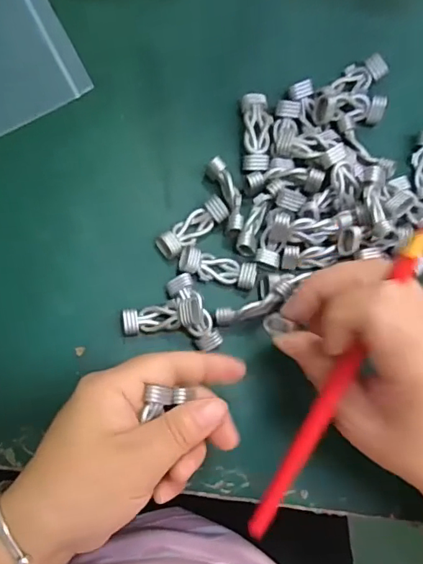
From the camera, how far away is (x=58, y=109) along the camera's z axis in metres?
0.298

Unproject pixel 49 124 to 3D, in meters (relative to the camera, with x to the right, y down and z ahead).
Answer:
(-0.097, -0.091, 0.297)

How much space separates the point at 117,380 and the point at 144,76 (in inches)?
7.54

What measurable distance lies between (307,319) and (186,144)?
0.135 meters

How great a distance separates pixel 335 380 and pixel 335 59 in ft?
0.678

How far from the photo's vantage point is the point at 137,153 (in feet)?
0.997

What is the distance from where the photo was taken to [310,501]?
11.02 inches

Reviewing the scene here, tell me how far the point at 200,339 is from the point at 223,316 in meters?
0.018

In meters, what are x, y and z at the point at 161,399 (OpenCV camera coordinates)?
(-0.025, 0.058, 0.231)

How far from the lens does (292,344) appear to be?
0.819ft

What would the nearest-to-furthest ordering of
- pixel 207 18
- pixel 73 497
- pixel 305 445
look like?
pixel 73 497 → pixel 305 445 → pixel 207 18

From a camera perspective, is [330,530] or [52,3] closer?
[52,3]

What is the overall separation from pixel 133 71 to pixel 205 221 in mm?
101

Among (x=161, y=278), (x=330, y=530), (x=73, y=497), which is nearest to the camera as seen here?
(x=73, y=497)

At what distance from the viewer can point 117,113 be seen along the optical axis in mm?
305

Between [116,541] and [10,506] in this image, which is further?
[116,541]

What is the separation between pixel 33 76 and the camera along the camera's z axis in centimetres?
30.1

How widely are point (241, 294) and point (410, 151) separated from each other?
0.138m

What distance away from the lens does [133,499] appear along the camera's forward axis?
20.3 centimetres

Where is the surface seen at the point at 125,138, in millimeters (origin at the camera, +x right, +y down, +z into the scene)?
(-53, -83, 304)

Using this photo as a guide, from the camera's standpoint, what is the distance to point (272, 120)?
314mm

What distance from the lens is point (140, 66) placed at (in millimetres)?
315
